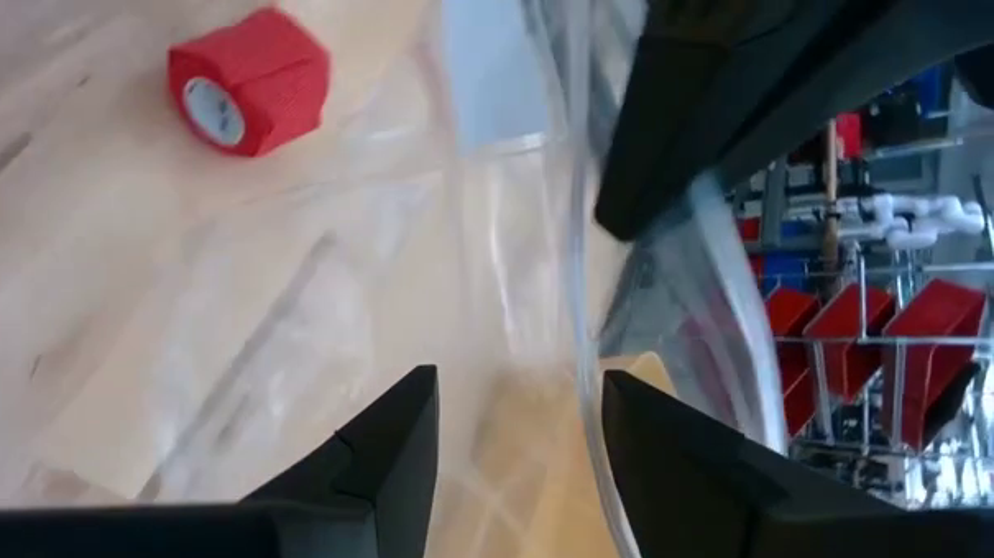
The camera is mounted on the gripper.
Align with the red bandage roll: left or right? Use a full sentence. Horizontally, the red bandage roll is offset from the gripper to the left.
vertical distance from gripper axis to the red bandage roll (end-effector frame)? Use a full sentence. The end-effector-frame vertical offset from the gripper line to the red bandage roll comes out to 67mm up.
If the gripper moves 70mm in the direction it points, is it still short of the red bandage roll, or not? yes
